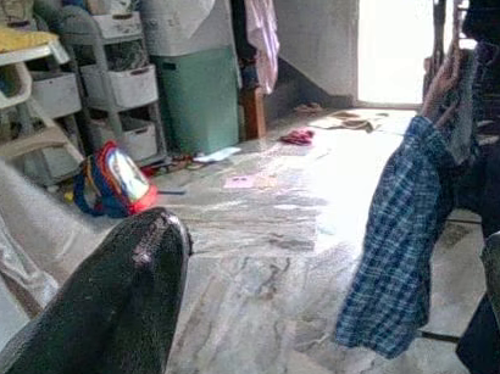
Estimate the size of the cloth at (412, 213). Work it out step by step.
True size: about 32.2 cm
Edges: (373, 350), (437, 130)
Size in the image = sqrt((437 - 373)^2 + (350 - 130)^2) = 229 px
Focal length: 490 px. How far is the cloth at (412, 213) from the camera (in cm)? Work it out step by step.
Distance from the camera = focal length * true size / size in the image = 490 * 32.2 / 229 = 68.9 cm
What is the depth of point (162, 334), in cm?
8.5
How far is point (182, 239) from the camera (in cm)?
9.8
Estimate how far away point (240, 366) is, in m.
1.20
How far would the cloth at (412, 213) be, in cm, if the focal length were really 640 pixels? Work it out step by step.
Distance from the camera = focal length * true size / size in the image = 640 * 32.2 / 229 = 90.0 cm
